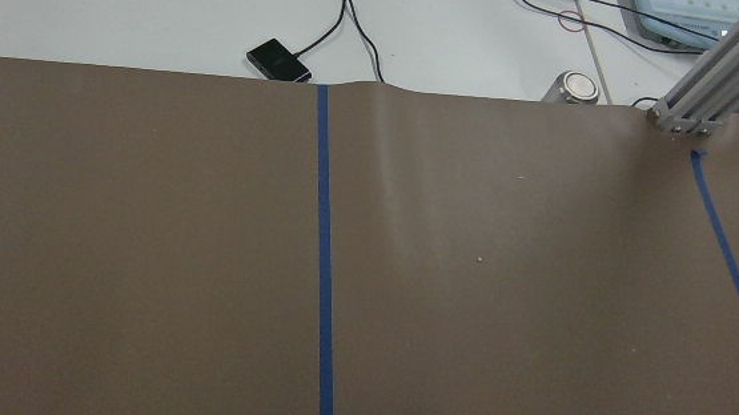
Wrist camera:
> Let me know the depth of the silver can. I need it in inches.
30.2 inches
